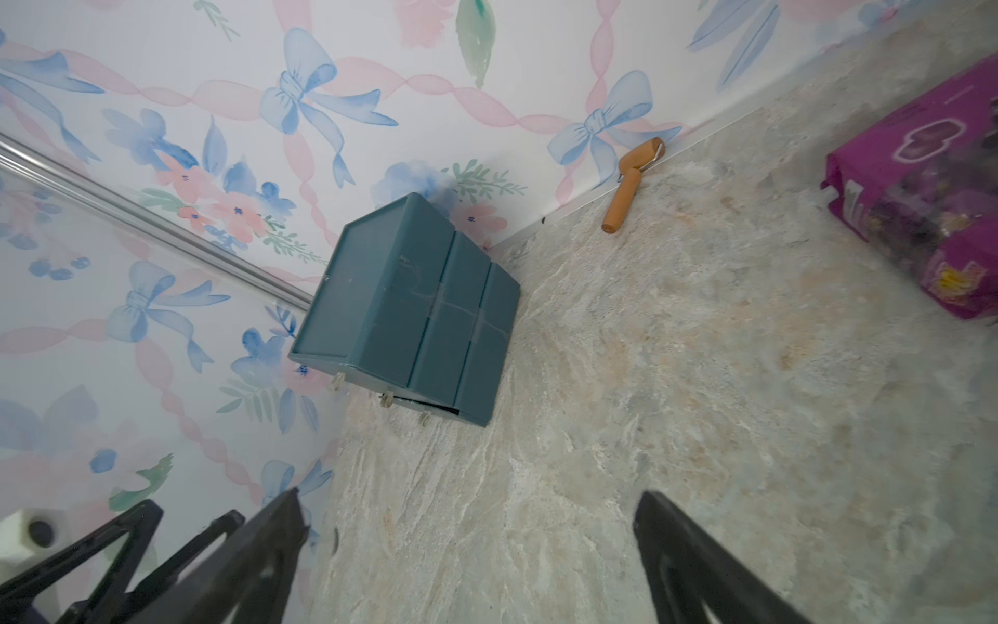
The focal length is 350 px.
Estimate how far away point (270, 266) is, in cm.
75.7
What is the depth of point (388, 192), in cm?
59.6
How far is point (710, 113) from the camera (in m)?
0.463
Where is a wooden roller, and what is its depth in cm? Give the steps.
Location: (635, 161)
Opposite edges: (604, 220), (652, 138)
Apparent size = sqrt((652 - 604)**2 + (220 - 138)**2) = 95 px
Real size ~ 12.4 cm
Depth = focal length * real size / apparent size = 350 * 12.4 / 95 = 45.7 cm
